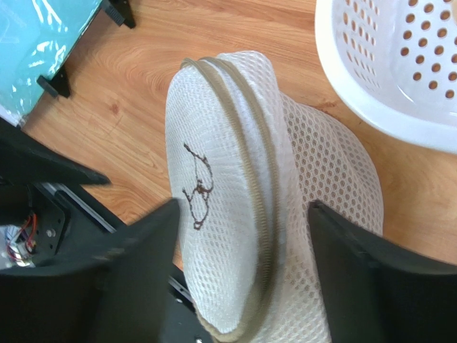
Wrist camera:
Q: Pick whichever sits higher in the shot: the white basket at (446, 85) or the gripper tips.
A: the white basket at (446, 85)
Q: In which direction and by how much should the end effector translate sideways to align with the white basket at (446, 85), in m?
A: right: 0.136 m
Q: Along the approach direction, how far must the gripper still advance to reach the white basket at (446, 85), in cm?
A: 9.3 cm
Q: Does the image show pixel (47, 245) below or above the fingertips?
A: below
